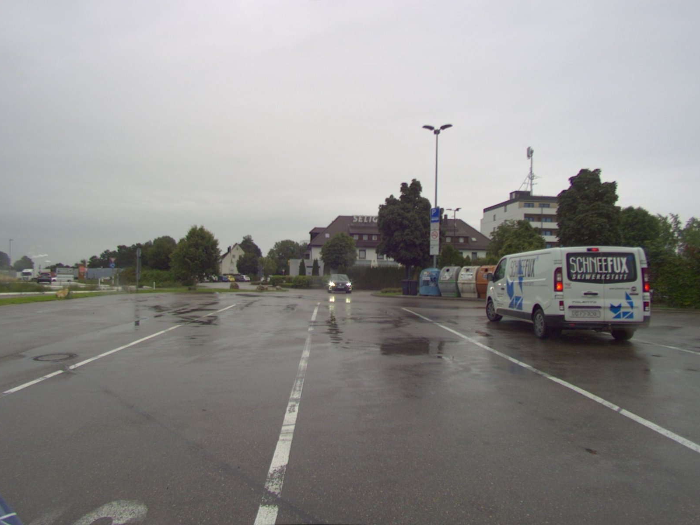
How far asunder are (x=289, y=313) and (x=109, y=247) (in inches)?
2096

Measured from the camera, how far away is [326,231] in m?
77.8

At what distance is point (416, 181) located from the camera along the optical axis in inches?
1242

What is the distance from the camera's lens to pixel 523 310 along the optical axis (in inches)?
436

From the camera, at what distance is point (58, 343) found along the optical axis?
329 inches

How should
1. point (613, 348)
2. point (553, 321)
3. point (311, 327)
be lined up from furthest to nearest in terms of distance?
point (311, 327)
point (553, 321)
point (613, 348)

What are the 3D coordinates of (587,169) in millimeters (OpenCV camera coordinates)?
(13126, -5038, 25343)

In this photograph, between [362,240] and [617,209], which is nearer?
[617,209]

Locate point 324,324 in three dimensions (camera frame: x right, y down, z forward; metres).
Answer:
(-0.72, 1.70, 12.25)

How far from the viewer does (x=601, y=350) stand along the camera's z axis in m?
8.63

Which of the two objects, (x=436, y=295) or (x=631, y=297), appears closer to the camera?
(x=631, y=297)

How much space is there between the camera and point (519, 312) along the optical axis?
11363 mm

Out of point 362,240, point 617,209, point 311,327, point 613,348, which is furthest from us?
point 362,240

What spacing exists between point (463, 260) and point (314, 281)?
118 feet

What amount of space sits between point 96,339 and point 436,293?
64.7ft

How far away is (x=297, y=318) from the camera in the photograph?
13911 mm

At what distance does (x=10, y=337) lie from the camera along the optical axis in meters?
8.90

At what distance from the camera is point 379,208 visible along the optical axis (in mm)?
31194

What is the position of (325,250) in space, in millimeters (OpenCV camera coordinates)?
(-3553, -1712, 60618)

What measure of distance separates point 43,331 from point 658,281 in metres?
13.1

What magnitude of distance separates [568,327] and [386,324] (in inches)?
180

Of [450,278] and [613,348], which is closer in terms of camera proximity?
[613,348]

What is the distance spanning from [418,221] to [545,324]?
762 inches
